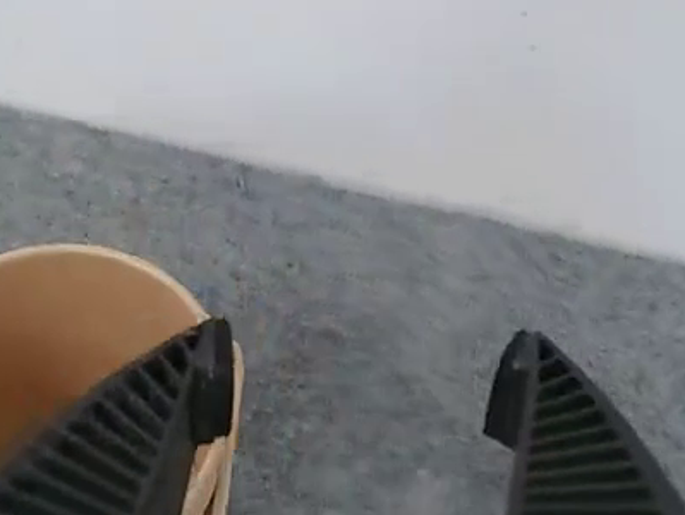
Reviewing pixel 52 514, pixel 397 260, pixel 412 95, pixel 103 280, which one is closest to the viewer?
pixel 52 514

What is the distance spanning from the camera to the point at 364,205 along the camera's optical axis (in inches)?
17.30

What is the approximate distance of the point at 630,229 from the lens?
0.450 meters

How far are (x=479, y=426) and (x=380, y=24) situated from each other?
0.197m

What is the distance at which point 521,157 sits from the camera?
0.415 meters

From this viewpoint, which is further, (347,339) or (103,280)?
(347,339)

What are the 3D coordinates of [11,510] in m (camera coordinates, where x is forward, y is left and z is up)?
(0.086, 0.037, -0.028)

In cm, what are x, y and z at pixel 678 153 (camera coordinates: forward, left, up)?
(39.8, -16.9, 5.3)

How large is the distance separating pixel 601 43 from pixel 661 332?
0.168m

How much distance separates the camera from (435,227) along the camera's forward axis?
0.442 m

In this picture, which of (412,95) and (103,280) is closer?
(103,280)

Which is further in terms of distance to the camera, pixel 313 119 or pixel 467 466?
pixel 313 119

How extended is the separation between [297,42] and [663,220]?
227mm

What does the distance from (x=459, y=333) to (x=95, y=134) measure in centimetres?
22.8

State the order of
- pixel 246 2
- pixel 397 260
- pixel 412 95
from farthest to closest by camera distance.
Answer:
pixel 397 260 > pixel 412 95 > pixel 246 2

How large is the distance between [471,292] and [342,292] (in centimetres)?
7.1

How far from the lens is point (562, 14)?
340 mm

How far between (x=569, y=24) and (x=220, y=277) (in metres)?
0.204

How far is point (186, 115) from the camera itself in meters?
0.420

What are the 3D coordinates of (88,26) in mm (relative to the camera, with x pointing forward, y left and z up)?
(377, 128, 116)

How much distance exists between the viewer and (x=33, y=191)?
398 millimetres

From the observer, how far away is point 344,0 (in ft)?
1.148

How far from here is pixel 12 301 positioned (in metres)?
0.189
